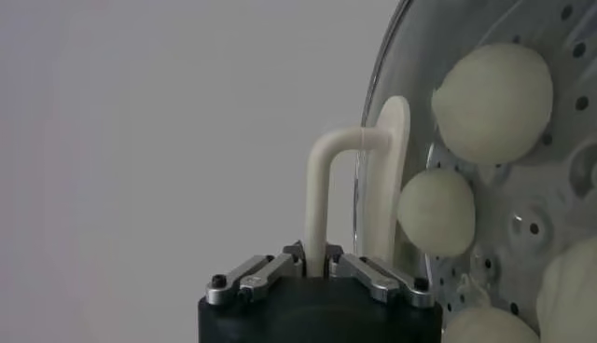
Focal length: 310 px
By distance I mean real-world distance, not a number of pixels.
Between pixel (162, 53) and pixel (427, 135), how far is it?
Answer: 382 mm
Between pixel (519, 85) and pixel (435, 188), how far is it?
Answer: 88 mm
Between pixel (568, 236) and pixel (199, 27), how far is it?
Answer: 468 mm
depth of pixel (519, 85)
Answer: 172 mm
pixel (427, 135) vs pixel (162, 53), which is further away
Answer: pixel (162, 53)
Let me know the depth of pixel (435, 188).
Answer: 230 mm
